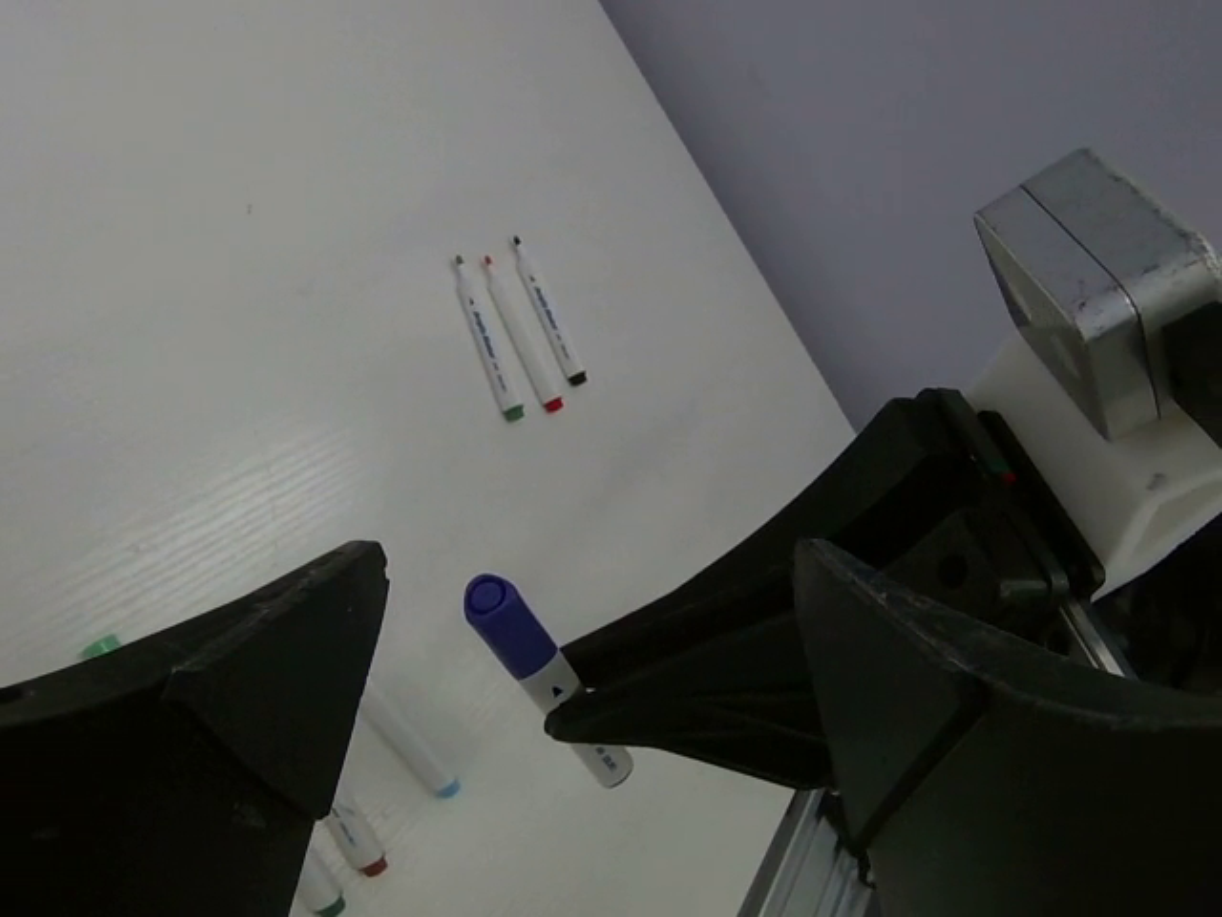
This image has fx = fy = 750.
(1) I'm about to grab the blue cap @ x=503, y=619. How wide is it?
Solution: That'd be about 0.5 inches.
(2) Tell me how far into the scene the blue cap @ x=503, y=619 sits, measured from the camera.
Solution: I'd say 6.6 inches.
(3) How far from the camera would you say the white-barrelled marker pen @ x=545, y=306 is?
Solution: Around 20.1 inches.
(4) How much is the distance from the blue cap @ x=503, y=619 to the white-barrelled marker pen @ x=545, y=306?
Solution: My estimate is 14.7 inches.
